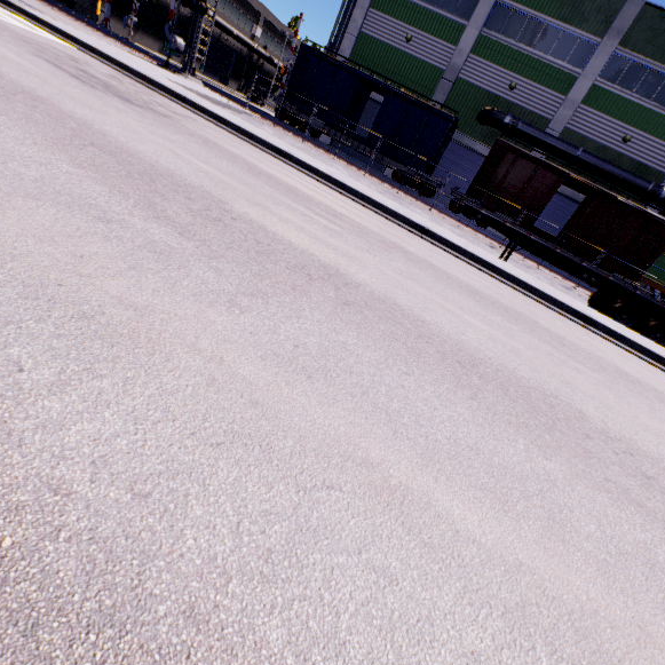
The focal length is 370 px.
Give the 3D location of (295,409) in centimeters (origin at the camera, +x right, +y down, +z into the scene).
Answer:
(-20, 43, 207)

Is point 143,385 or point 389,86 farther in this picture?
point 389,86

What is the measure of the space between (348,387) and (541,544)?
1.40m

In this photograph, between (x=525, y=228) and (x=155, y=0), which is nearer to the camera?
(x=525, y=228)

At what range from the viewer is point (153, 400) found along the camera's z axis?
172cm

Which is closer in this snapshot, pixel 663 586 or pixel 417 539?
pixel 417 539

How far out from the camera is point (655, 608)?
1.95 meters

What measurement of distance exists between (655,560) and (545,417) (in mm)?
1335

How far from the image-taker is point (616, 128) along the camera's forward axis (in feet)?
75.2

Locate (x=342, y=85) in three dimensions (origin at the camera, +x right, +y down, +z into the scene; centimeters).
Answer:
(68, -1588, 2338)

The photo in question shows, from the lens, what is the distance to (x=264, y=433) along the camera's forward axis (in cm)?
183

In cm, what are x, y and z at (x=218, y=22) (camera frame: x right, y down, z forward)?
(-1333, -3624, 4292)

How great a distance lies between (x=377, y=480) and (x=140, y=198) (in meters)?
3.52

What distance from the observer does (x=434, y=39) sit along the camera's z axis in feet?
82.2

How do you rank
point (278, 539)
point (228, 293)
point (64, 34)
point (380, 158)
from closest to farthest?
point (278, 539)
point (228, 293)
point (64, 34)
point (380, 158)

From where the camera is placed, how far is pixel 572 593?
5.88ft

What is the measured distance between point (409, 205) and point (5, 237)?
1821 cm

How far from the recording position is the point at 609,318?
462 inches

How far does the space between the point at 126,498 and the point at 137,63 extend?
19704 mm

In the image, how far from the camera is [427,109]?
22.0 meters

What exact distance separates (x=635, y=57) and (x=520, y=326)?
2724cm

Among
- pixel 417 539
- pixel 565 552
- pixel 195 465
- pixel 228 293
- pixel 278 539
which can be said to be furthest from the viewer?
pixel 228 293

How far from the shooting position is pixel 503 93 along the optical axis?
24.5m
